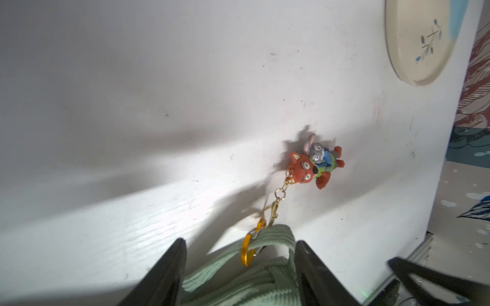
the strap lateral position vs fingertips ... right by 23 millimeters
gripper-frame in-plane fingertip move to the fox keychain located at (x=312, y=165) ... right by 65 millimeters; up by 4 millimeters
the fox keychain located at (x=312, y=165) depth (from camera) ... 159 millimeters
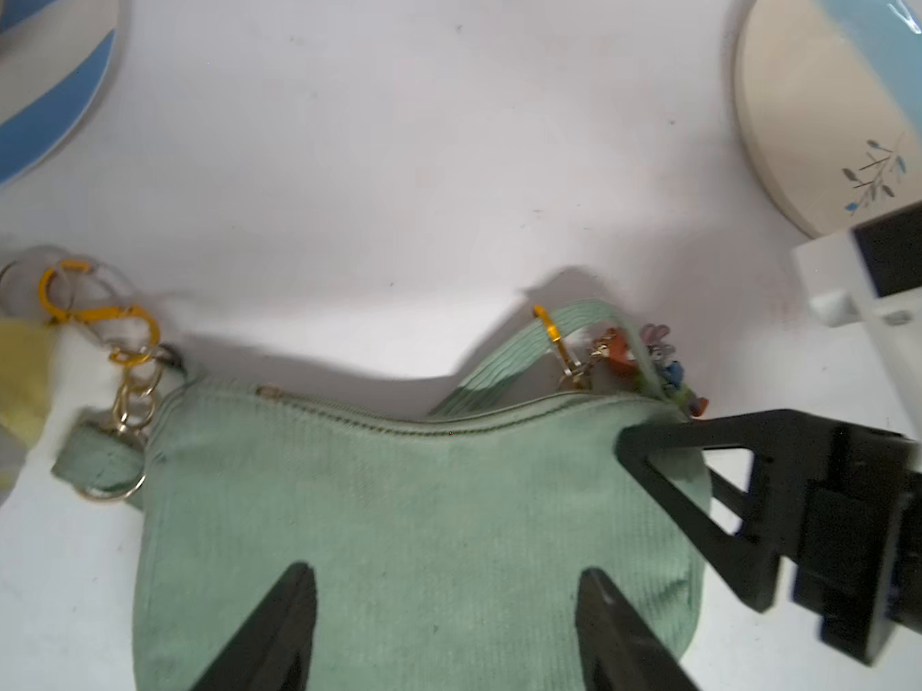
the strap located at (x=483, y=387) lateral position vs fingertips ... right by 17 millimeters
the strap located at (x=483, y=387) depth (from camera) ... 237 millimeters
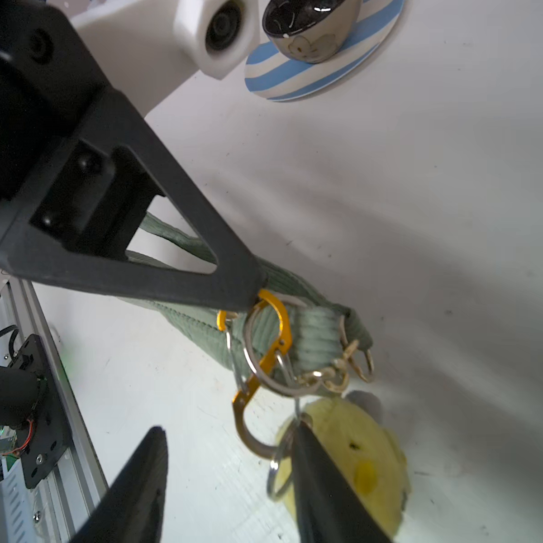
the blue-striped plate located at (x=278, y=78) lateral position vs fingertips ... right by 63 millimeters
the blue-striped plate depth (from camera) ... 393 millimeters
